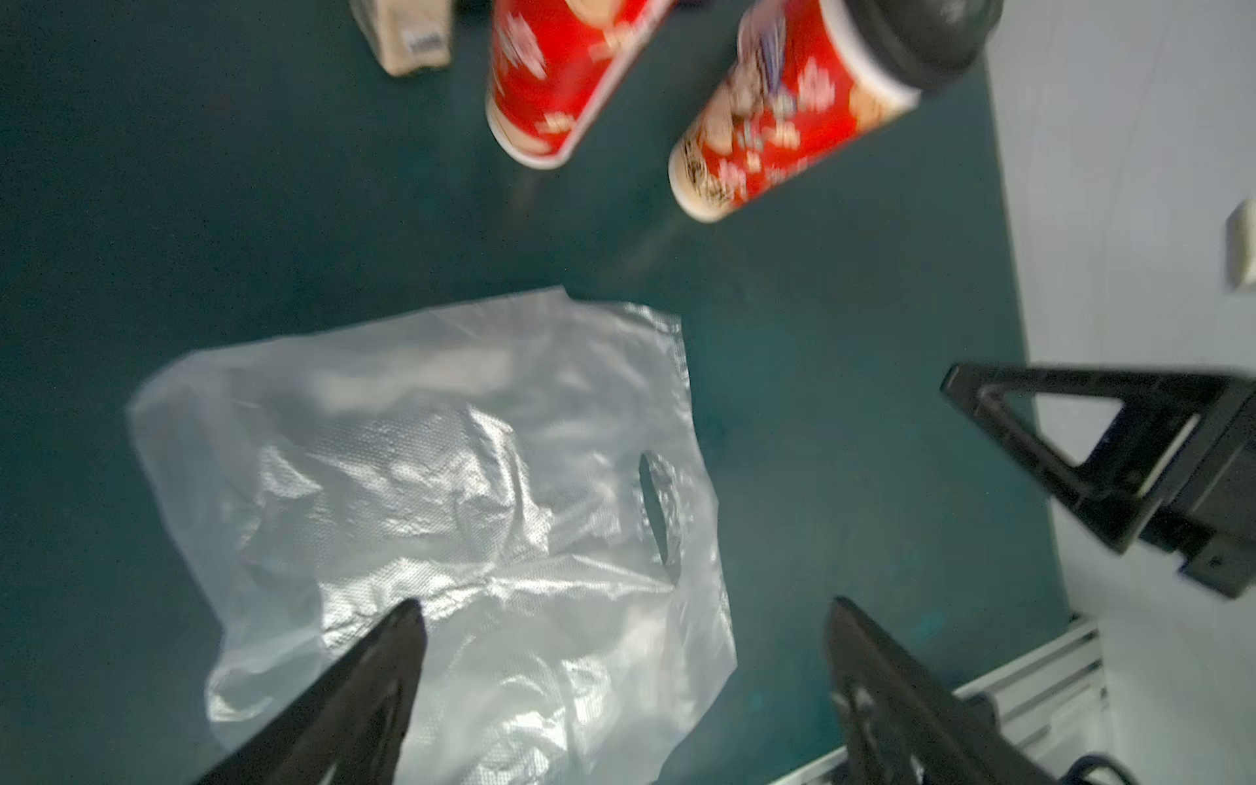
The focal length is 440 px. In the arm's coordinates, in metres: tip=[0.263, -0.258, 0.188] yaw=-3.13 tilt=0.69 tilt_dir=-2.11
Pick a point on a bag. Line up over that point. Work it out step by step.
Bag: at (373, 464)
Going straight down, the gripper lands at: (500, 506)
Error right in the picture ≈ -0.068 m
Error up in the picture ≈ 0.025 m
Picture right, in the arm's axes = (cos(yaw), sin(yaw)) = (cos(-3.13), sin(-3.13)) = (-1.000, -0.012)
Picture up, in the arm's axes = (-sin(yaw), cos(yaw)) = (0.012, -1.000)
Move = error right * picture right + error up * picture up = -0.068 * (-1.000, -0.012) + 0.025 * (0.012, -1.000) = (0.068, -0.024) m
New position = tip + move = (0.263, -0.258) + (0.068, -0.024) = (0.331, -0.282) m
Distance to move = sqrt(0.068^2 + (-0.024)^2) = 0.072 m
Lined up already (within 0.02 m)? 0.072 >= 0.02, so no
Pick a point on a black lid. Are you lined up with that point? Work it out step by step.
Black lid: at (922, 36)
Going straight down, the gripper lands at: (500, 506)
Error right in the picture ≈ 0.128 m
Error up in the picture ≈ 0.182 m
Picture right, in the arm's axes = (cos(yaw), sin(yaw)) = (cos(-3.13), sin(-3.13)) = (-1.000, -0.012)
Picture up, in the arm's axes = (-sin(yaw), cos(yaw)) = (0.012, -1.000)
Move = error right * picture right + error up * picture up = 0.128 * (-1.000, -0.012) + 0.182 * (0.012, -1.000) = (-0.126, -0.184) m
New position = tip + move = (0.263, -0.258) + (-0.126, -0.184) = (0.137, -0.442) m
Distance to move = sqrt((-0.126)^2 + (-0.184)^2) = 0.223 m
Lined up (within 0.02 m)? 0.223 >= 0.02, so no
